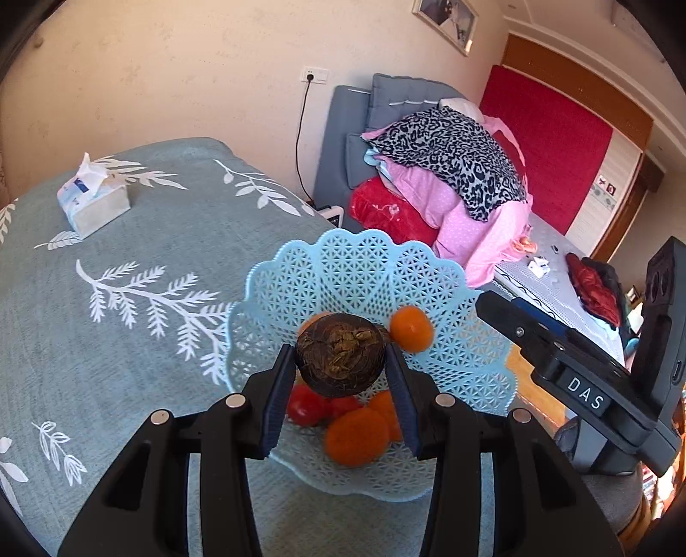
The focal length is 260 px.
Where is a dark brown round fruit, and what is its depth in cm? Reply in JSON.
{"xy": [339, 352], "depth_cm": 11.1}
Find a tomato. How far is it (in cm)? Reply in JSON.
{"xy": [339, 407], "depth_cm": 16.2}
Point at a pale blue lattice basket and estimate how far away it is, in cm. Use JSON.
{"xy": [365, 275], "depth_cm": 25.2}
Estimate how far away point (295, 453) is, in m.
0.125
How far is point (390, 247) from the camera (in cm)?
24.7
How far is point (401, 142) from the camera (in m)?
1.286
